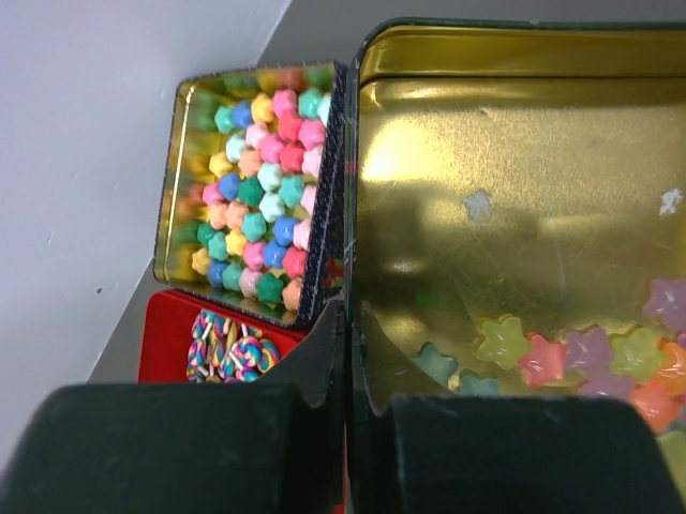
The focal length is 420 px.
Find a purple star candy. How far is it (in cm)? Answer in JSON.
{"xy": [666, 305], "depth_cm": 17.7}
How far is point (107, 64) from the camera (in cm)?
30.5
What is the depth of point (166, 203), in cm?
35.6
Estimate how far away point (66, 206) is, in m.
0.360
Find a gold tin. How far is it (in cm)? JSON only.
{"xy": [518, 152], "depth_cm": 17.8}
